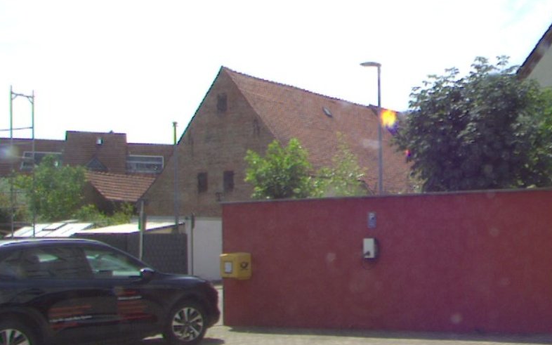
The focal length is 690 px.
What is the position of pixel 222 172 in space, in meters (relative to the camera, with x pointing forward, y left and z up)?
(37.43, 2.57, -0.05)

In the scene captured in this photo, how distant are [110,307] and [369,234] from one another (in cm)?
429

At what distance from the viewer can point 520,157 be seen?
12.7 metres

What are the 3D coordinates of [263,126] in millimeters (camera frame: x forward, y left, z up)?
(35651, 491, 2174)

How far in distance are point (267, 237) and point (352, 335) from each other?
3.10m

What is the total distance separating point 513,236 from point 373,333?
2838 mm

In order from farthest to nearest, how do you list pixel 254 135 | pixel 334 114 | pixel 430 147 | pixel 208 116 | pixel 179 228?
pixel 334 114 → pixel 208 116 → pixel 254 135 → pixel 179 228 → pixel 430 147

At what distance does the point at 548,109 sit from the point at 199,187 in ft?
79.4

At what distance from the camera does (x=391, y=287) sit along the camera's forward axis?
37.6 feet

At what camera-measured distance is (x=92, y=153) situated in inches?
3366

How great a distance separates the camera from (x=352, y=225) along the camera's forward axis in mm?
12125

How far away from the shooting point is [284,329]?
41.6ft

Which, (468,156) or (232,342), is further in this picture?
(468,156)

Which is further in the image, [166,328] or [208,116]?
[208,116]

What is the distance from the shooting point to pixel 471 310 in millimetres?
10384

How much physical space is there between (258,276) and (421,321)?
148 inches

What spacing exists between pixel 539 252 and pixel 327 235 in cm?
408

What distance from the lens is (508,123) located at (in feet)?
45.5

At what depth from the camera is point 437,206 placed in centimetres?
1094

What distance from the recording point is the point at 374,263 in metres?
11.7

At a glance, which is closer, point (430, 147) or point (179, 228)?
point (430, 147)

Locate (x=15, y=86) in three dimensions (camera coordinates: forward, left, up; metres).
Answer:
(24.64, 7.92, 2.49)

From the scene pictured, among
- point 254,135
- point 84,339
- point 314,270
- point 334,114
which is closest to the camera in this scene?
point 84,339
